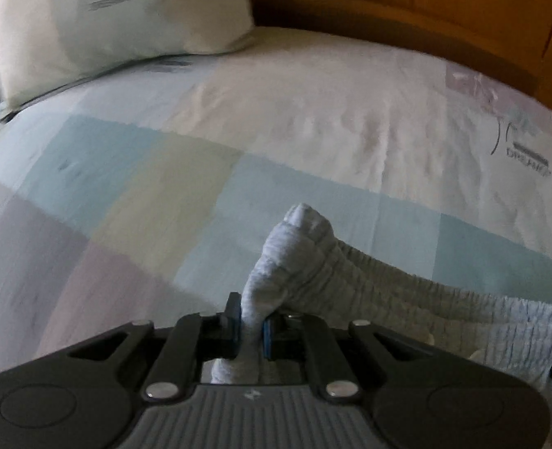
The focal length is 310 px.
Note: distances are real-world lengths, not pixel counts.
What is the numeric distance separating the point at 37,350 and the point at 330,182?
39.6 centimetres

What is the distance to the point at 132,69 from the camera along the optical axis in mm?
471

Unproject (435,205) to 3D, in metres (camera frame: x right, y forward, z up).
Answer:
(0.174, 0.299, 0.020)

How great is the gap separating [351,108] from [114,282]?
0.353 m

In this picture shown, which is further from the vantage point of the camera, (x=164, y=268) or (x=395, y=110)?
(x=395, y=110)

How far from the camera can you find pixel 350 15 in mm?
428

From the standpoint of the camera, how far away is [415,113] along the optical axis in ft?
1.171

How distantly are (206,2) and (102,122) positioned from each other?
251 mm

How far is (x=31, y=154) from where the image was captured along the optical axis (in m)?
0.411

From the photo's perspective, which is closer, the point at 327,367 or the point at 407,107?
the point at 327,367

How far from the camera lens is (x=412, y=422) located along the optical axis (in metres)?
0.046

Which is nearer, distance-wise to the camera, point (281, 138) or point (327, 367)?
point (327, 367)

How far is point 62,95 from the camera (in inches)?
18.93

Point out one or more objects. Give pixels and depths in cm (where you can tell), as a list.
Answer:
- bed (297, 124): 36.4 cm
- wooden headboard (440, 5): 34.2 cm
- waistband (297, 247)
- white pillow (112, 9): 34.5 cm

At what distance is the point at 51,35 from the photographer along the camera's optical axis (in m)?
0.365

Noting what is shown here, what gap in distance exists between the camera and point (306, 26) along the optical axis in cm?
47.9

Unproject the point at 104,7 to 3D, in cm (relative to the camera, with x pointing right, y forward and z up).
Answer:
(-26.8, 34.1, 35.5)

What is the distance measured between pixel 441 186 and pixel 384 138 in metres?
0.089
